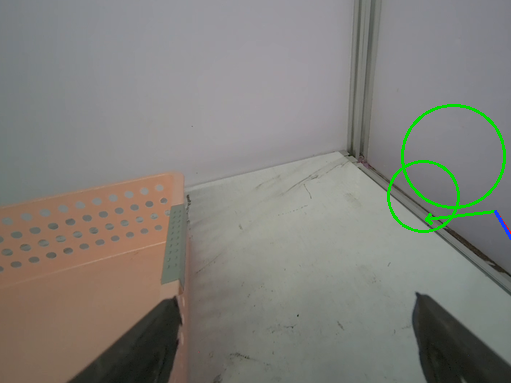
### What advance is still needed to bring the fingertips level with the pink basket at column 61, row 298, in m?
0.097 m

